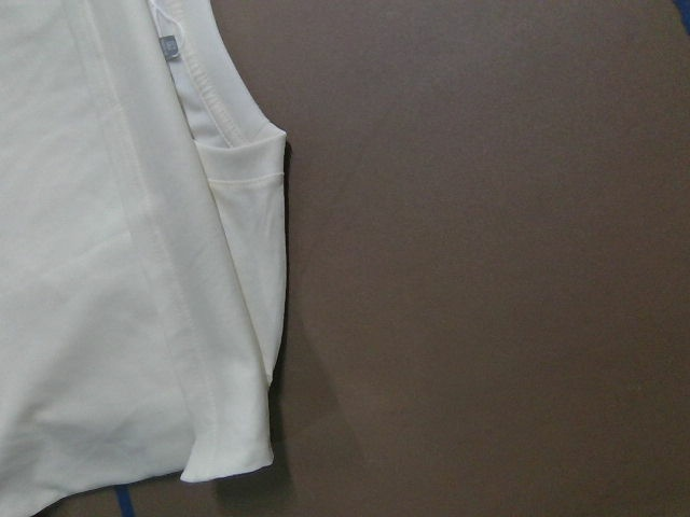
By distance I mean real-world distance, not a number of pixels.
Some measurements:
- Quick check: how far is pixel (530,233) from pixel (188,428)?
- I'd say 22.5 cm.
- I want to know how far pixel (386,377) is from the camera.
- About 27.0 cm from the camera.
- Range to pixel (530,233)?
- 25.2 cm, roughly.
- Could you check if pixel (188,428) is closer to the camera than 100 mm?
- no
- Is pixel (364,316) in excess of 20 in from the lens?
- no
